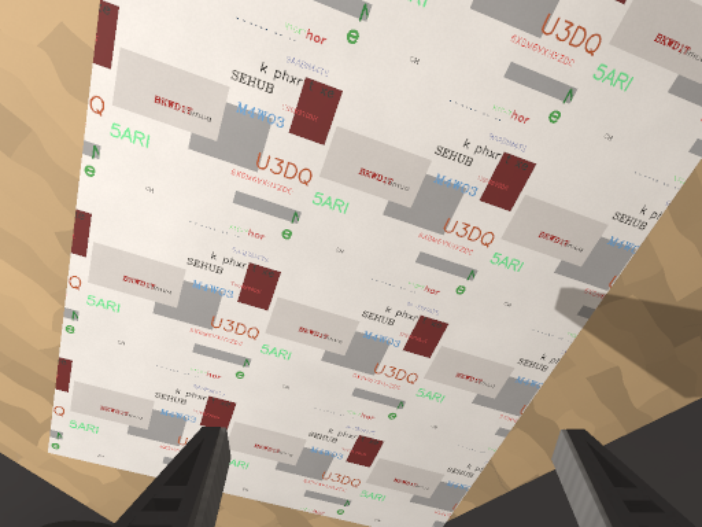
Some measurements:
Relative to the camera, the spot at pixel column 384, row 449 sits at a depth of 0.25 m.
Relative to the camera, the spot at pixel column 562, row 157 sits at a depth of 0.18 m.
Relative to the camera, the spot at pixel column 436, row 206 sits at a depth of 0.19 m.
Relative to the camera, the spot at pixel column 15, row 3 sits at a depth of 0.16 m.
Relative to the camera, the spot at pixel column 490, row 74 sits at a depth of 0.17 m.
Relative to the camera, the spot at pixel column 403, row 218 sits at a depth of 0.19 m.
